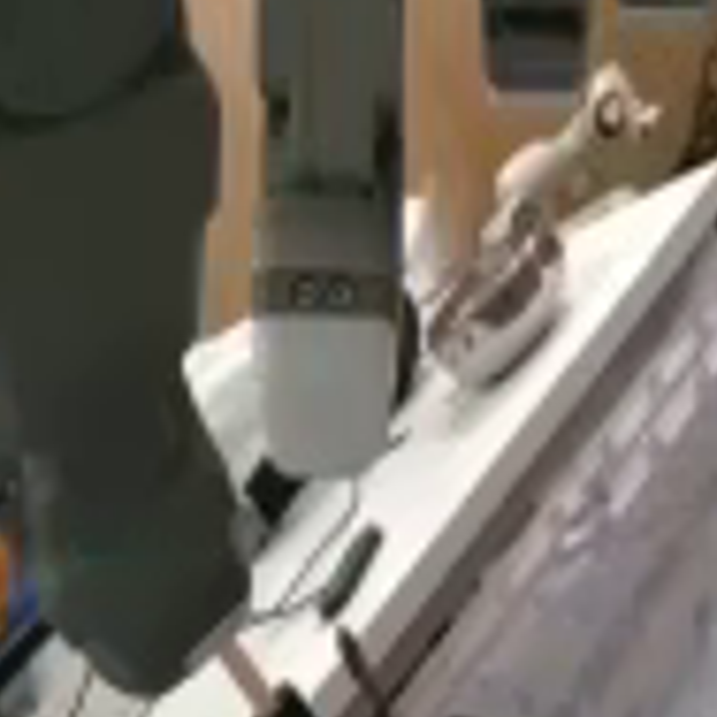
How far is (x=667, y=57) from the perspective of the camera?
330.7 cm

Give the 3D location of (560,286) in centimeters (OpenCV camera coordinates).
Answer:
(15.2, -4.1, 77.2)

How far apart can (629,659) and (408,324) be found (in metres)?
0.730

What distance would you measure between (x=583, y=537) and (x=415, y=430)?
550mm

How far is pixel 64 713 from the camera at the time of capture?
106.6cm

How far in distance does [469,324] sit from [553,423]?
12.0 centimetres

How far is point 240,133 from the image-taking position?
2596 mm

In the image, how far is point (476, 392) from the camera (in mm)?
795

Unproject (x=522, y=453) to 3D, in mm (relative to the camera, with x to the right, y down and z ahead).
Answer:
(104, 45, 654)

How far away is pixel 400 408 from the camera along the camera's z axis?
3.101ft

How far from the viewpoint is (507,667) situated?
0.280 meters

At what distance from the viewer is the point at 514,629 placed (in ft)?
0.958

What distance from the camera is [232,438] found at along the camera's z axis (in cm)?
103.3

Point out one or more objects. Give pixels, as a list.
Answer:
- thick digit (72, 347)
